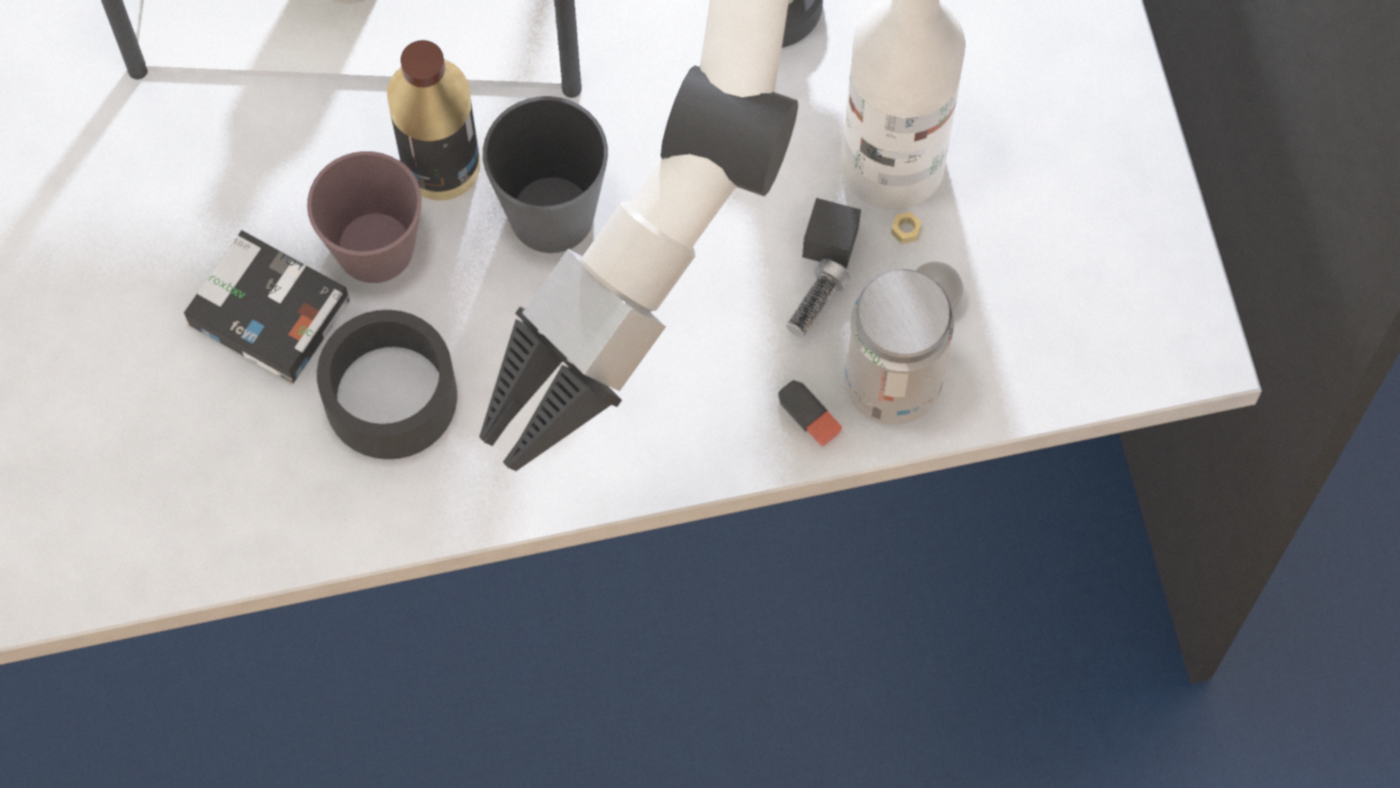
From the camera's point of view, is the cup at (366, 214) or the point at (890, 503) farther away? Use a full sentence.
For the point at (890, 503) versus the cup at (366, 214), the deeper object is the point at (890, 503).
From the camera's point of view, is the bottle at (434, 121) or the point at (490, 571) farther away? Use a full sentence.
For the point at (490, 571) versus the bottle at (434, 121), the deeper object is the point at (490, 571).
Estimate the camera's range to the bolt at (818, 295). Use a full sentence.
Along the camera's viewing axis, the bolt at (818, 295) is 7.1 feet out.
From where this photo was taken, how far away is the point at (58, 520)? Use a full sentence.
From the lens, the point at (58, 520) is about 7.0 feet away.
